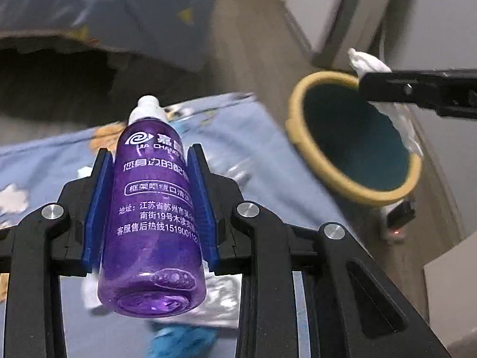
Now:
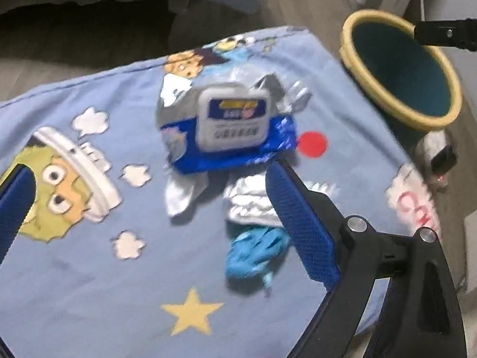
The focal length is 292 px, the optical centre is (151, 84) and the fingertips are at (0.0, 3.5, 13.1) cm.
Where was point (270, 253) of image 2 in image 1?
[192, 353]
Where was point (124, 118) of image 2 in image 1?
[45, 197]
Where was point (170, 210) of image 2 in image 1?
[89, 302]
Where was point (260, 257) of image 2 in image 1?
[182, 356]
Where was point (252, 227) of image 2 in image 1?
[173, 325]
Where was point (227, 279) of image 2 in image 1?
out of view
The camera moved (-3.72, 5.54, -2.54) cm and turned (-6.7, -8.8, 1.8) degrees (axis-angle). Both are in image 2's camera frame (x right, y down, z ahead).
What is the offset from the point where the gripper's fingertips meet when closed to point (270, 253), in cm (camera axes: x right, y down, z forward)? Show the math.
Match in image 1: (192, 353)
Lens distortion: too large to triangulate
Estimated depth ≈ 20.5 cm
Right of the camera ≈ 10.2 cm
Down from the camera ≈ 14.6 cm
From the fingertips = (right, down, depth) − fingertips = (10.2, 14.6, 20.5) − (0.0, 3.5, 13.1) = (10.2, 11.1, 7.4) cm
Would closing now pinch that exact spot? no
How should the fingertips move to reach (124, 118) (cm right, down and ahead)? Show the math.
Match in image 1: (45, 197)
Lens distortion: too large to triangulate
Estimated depth ≈ 35.6 cm
Right of the camera = (x − centre x) × depth / focal length = (124 − 151) × 35.6 / 292 = -3.3 cm
Down from the camera = (y − centre y) × depth / focal length = (118 − 84) × 35.6 / 292 = 4.1 cm
From the fingertips = (right, down, depth) − fingertips = (-3.3, 4.1, 35.6) − (0.0, 3.5, 13.1) = (-3.3, 0.6, 22.5) cm
Would closing now pinch that exact spot? no
